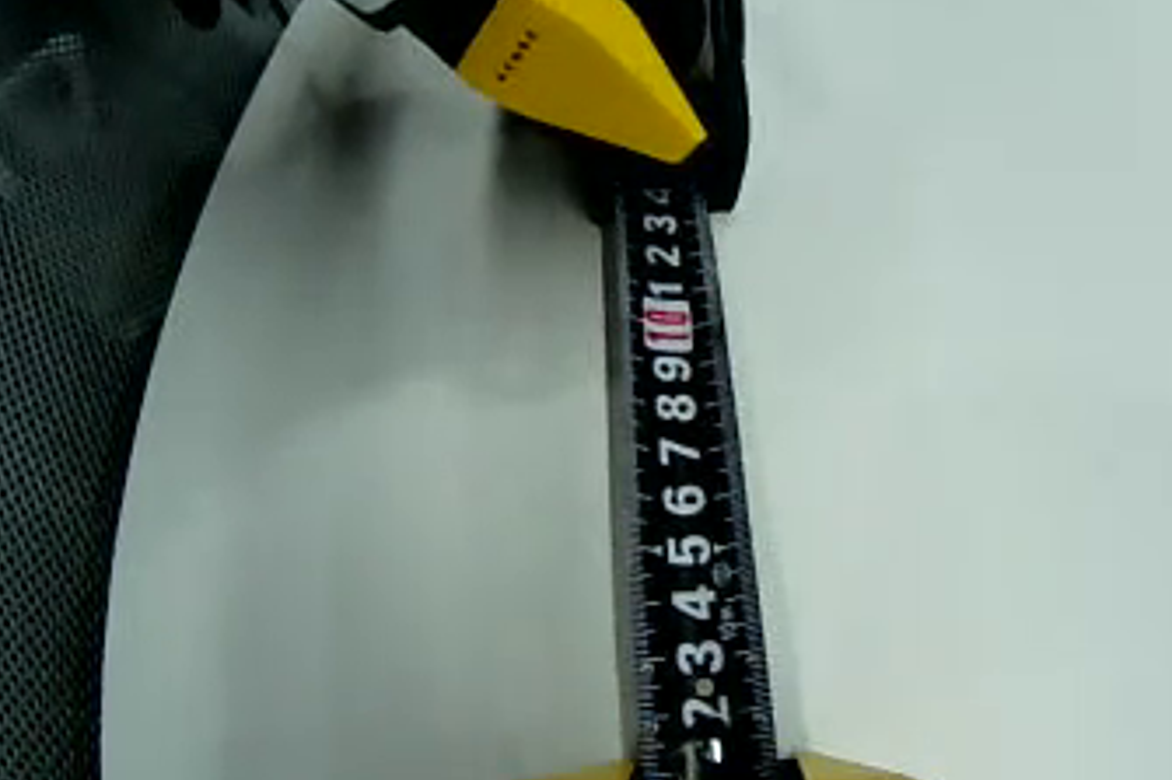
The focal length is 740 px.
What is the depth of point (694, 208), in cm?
16.9
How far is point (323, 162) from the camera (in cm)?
20.7
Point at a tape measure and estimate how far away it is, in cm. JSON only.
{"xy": [708, 778], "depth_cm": 11.1}
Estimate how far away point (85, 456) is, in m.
0.171
